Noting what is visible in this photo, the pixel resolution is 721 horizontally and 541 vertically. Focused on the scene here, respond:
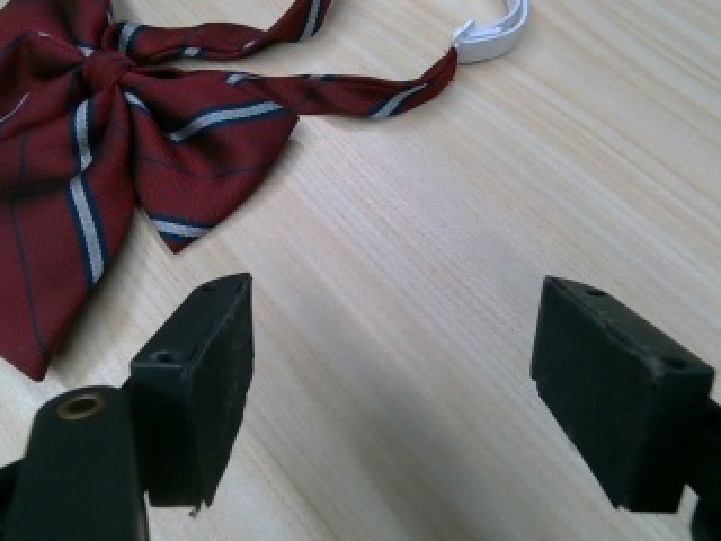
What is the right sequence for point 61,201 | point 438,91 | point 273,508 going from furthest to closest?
point 438,91
point 61,201
point 273,508

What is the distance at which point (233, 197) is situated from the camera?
0.15 m

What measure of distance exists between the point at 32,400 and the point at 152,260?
5.2 centimetres

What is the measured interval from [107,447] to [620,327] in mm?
73

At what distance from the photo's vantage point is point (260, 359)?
0.461 ft

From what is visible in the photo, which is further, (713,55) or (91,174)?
(713,55)

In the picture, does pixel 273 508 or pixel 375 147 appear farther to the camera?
pixel 375 147

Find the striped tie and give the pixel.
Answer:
[59, 145]

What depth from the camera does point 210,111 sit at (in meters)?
0.15

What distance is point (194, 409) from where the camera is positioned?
0.218 ft

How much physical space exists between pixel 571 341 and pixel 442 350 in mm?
57

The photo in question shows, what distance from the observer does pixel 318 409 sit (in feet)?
0.45

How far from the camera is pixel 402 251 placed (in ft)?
0.50

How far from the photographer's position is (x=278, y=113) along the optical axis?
157mm

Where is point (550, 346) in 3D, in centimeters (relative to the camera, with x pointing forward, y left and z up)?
(9.5, -3.6, -1.4)

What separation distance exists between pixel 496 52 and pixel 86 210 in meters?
0.15

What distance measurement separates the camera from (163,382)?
65mm

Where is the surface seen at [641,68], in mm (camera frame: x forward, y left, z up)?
(176, -100, 72)
